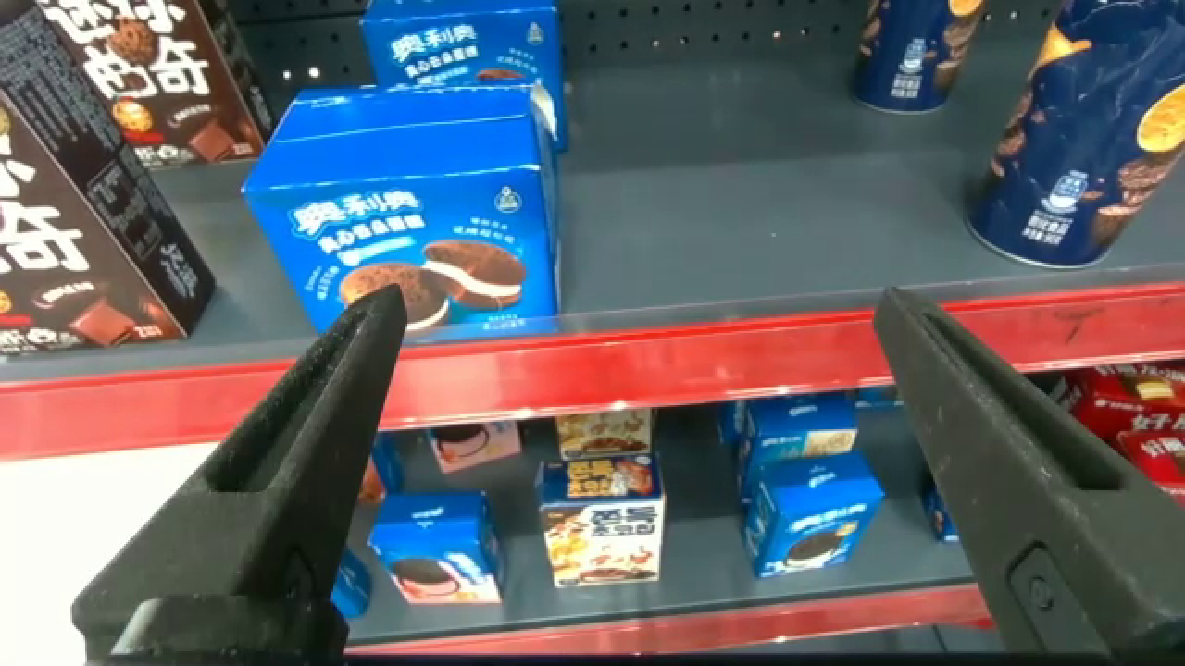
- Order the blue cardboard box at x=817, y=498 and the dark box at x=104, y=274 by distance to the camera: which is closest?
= dark box
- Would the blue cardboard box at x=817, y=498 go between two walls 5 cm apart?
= no
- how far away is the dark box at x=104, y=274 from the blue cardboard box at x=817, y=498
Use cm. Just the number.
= 52.2
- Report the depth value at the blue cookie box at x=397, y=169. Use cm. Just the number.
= 22.2
